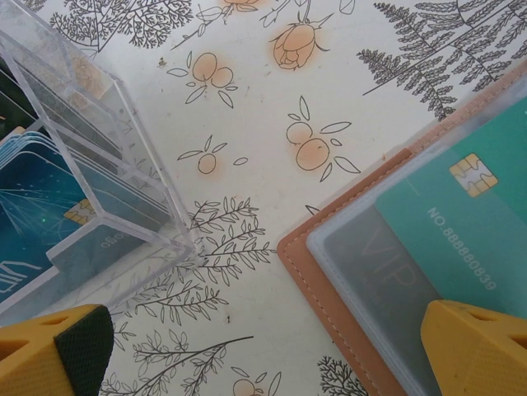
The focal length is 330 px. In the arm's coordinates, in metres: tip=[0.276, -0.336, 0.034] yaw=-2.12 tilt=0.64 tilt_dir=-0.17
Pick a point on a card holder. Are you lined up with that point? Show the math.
Card holder: pixel (380, 381)
Where the gripper would land if lowered vertically: (286, 303)
Gap right in the picture ≈ 0.031 m
Gap up in the picture ≈ -0.024 m
Picture right, in the arm's axes = (cos(yaw), sin(yaw)) = (cos(-2.12), sin(-2.12)) = (-0.522, -0.853)
Picture up, in the arm's axes = (-sin(yaw), cos(yaw)) = (0.853, -0.522)
Move = gap right × picture right + gap up × picture up = 0.031 × (-0.522, -0.853) + (-0.024) × (0.853, -0.522) = (-0.037, -0.014) m
Target = tip + move = (0.276, -0.336) + (-0.037, -0.014) = (0.239, -0.350) m
Length of the move = √((-0.037)² + (-0.014)²) = 0.040 m
Lined up (within 0.02 m)? 0.040 ≥ 0.02, so no
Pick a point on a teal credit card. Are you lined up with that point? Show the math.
Teal credit card: pixel (456, 212)
Where the gripper would land if lowered vertically: (286, 303)
Gap right in the picture ≈ 0.056 m
Gap up in the picture ≈ 0.029 m
Picture right, in the arm's axes = (cos(yaw), sin(yaw)) = (cos(-2.12), sin(-2.12)) = (-0.522, -0.853)
Picture up, in the arm's axes = (-sin(yaw), cos(yaw)) = (0.853, -0.522)
Move = gap right × picture right + gap up × picture up = 0.056 × (-0.522, -0.853) + 0.029 × (0.853, -0.522) = (-0.004, -0.063) m
Target = tip + move = (0.276, -0.336) + (-0.004, -0.063) = (0.272, -0.399) m
Length of the move = √((-0.004)² + (-0.063)²) = 0.063 m
Lined up (within 0.02 m)? 0.063 ≥ 0.02, so no
